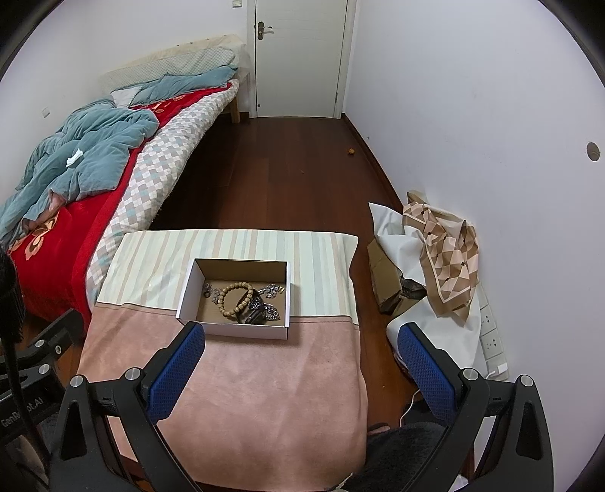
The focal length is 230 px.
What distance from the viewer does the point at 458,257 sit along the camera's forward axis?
0.64 meters

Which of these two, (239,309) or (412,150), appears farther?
(412,150)

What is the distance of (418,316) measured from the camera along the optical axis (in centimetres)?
70.9

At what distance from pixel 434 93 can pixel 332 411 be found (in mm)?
1162

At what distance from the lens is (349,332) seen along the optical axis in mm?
403

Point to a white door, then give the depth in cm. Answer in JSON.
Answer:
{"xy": [298, 56], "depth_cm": 153.8}

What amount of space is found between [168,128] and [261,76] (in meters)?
1.39

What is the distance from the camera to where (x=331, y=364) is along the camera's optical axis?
365mm

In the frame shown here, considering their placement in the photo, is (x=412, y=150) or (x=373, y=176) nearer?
(x=412, y=150)

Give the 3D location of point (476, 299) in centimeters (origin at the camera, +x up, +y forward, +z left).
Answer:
(-14.5, 62.1, -59.8)

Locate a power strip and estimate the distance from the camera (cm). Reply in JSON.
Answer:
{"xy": [491, 340], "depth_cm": 53.8}

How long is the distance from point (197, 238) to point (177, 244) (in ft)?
0.18

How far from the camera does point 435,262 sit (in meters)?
0.76

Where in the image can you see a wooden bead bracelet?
(236, 298)

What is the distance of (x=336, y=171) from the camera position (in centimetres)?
147.6

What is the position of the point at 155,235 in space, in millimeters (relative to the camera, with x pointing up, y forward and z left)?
(55, 507, 368)

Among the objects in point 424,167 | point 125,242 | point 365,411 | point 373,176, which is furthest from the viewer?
point 373,176

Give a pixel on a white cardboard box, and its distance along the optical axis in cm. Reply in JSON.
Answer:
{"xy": [242, 328], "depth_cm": 34.1}

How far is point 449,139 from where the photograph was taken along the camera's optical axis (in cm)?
70.2

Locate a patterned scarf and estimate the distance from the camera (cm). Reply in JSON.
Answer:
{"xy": [442, 257], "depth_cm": 70.4}

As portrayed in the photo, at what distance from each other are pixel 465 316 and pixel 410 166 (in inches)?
31.22

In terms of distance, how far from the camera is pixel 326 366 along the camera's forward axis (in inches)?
14.29
